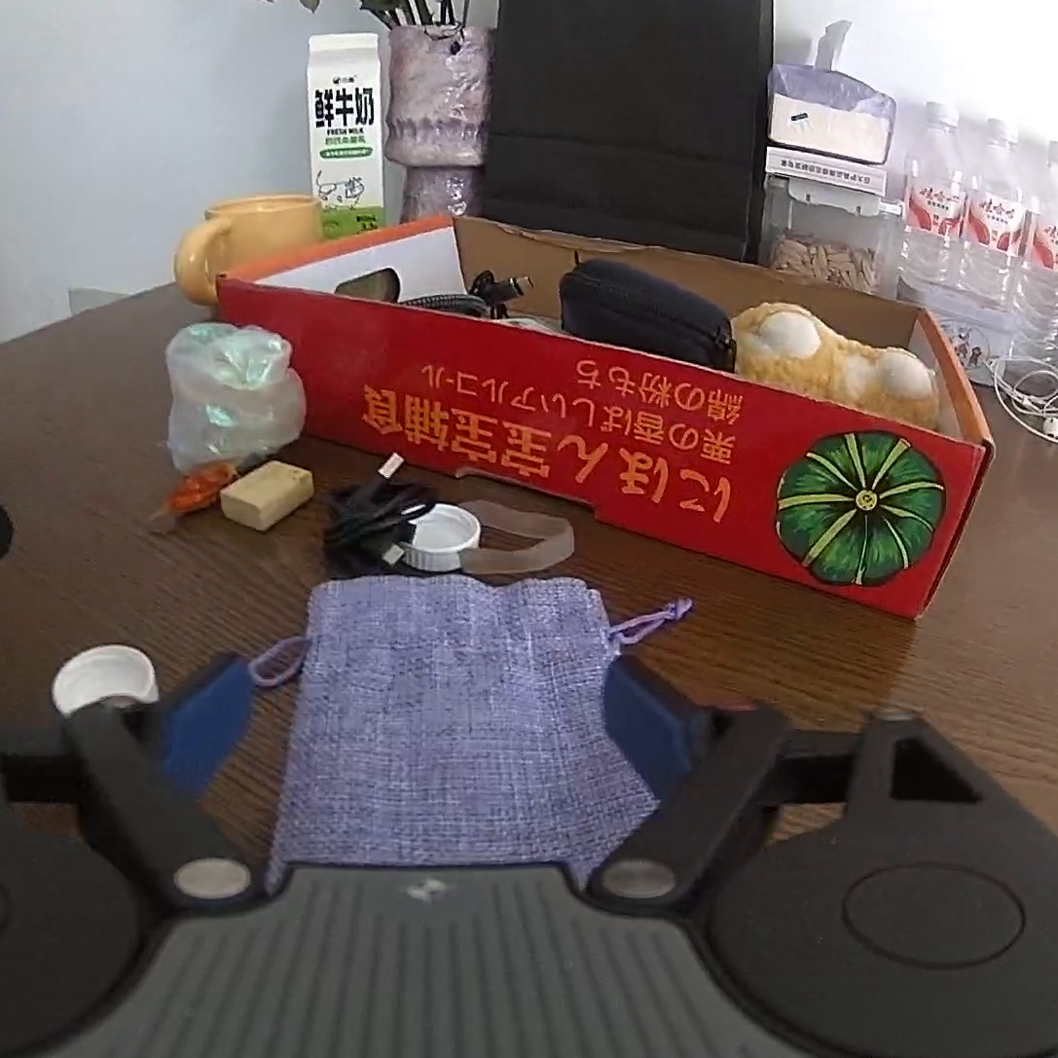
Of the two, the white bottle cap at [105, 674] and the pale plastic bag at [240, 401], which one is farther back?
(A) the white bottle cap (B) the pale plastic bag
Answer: (B)
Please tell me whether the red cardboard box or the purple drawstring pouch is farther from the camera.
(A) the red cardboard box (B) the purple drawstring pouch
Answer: (A)
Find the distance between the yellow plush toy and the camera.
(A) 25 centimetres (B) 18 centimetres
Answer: (A)
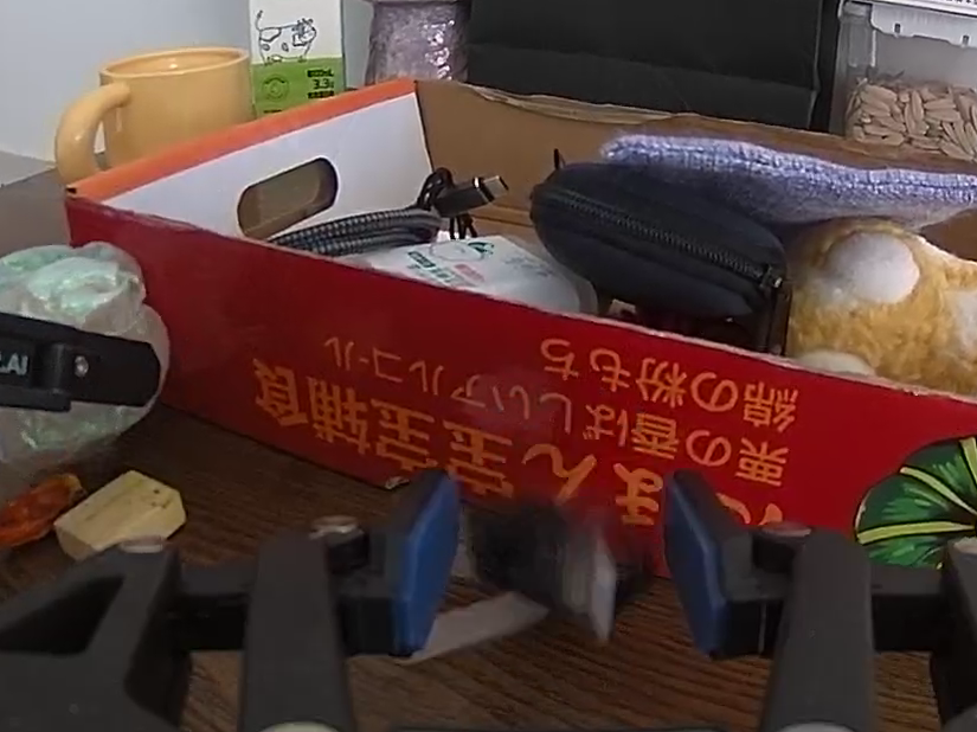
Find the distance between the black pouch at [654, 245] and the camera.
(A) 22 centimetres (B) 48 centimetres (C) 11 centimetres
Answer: (A)
